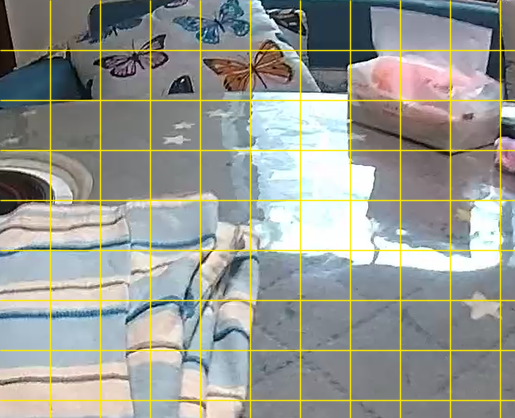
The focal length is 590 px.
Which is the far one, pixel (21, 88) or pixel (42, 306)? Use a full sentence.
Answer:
Between pixel (42, 306) and pixel (21, 88), the one that lies farther from the camera is pixel (21, 88).
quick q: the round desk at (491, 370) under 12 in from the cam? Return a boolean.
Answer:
true
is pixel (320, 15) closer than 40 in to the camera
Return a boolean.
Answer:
false
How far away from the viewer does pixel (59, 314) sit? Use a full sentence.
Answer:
The depth of pixel (59, 314) is 8.8 in.
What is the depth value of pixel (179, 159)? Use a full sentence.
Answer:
The estimated depth of pixel (179, 159) from the camera is 18.3 in.
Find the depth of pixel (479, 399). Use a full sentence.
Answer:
The camera is separated from pixel (479, 399) by 8.5 in.
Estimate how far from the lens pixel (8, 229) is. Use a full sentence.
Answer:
Pixel (8, 229) is at a depth of 11.8 in.
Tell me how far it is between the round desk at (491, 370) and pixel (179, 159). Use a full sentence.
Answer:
Taking depth into account, the round desk at (491, 370) and pixel (179, 159) are 11.9 in apart.
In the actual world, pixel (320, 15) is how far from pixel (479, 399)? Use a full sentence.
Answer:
In the real scene, pixel (320, 15) and pixel (479, 399) are separated by 71.0 in, point to point.
